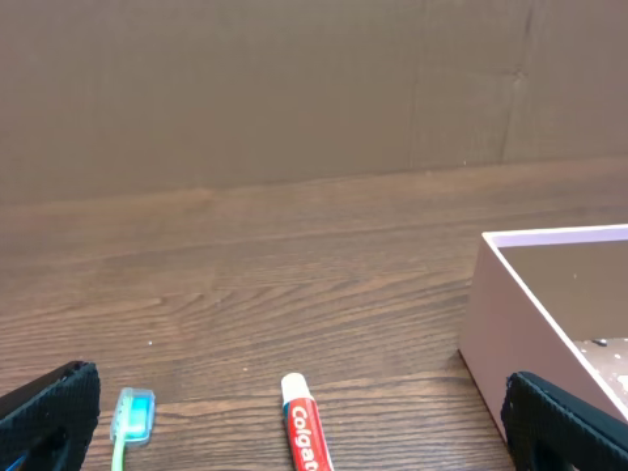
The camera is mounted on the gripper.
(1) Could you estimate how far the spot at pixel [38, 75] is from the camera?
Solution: 50.3 centimeters
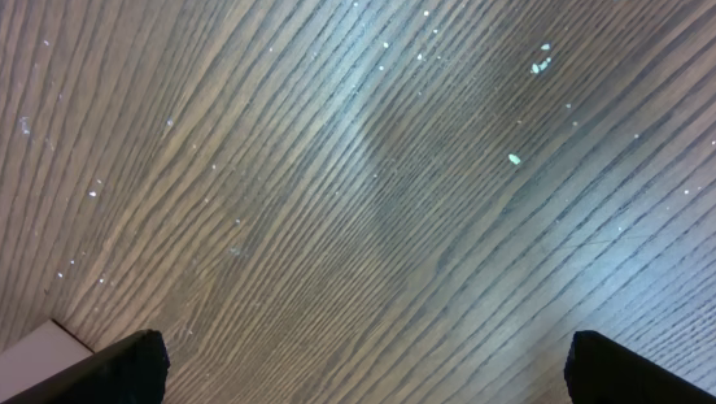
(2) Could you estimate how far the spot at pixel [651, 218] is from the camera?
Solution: 20.5 centimeters
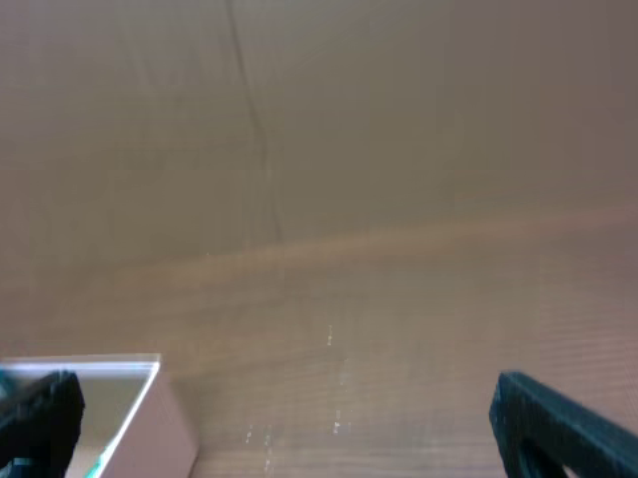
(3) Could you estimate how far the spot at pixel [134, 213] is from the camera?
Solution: 65.9 centimeters
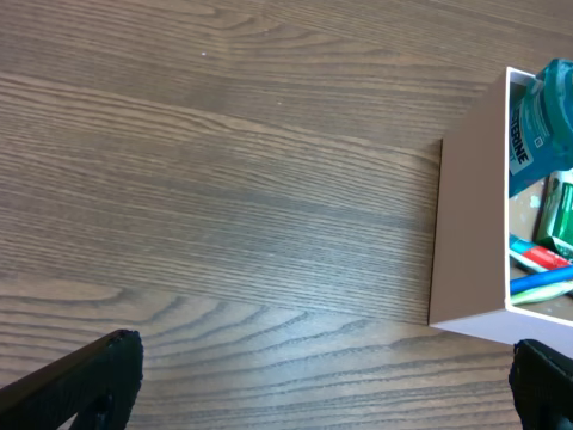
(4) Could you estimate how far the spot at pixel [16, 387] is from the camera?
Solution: 6.9 centimeters
